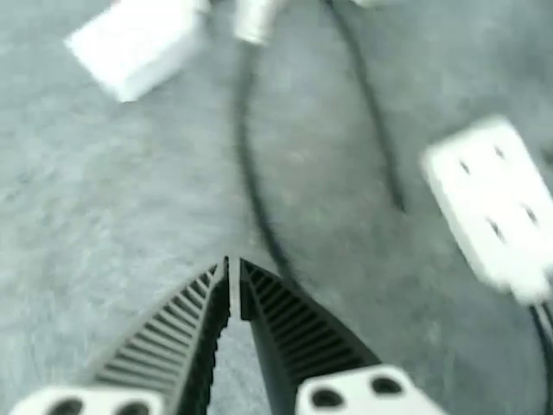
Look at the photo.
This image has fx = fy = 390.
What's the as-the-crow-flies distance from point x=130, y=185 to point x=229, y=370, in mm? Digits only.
94
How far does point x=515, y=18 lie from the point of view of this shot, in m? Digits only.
0.153
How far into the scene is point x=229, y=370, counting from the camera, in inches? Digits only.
6.3
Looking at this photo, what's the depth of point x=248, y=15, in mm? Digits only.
172
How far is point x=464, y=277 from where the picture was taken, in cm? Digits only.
14.6
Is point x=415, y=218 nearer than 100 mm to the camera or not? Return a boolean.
false
